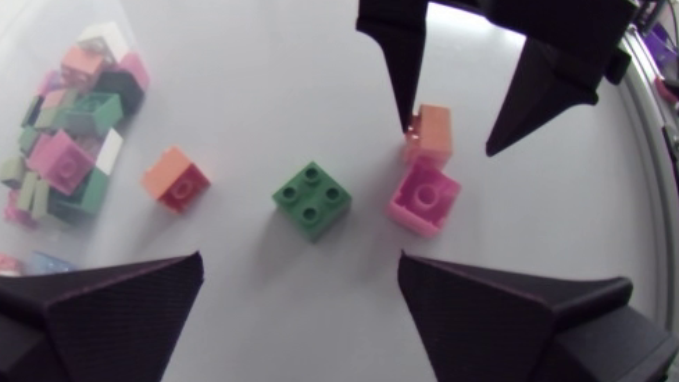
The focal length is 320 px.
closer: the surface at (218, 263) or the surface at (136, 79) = The surface at (218, 263)
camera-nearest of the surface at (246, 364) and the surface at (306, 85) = The surface at (246, 364)
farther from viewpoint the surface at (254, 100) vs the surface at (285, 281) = The surface at (254, 100)
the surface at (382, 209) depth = 18.5 cm
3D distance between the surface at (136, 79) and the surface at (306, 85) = 13.7 cm
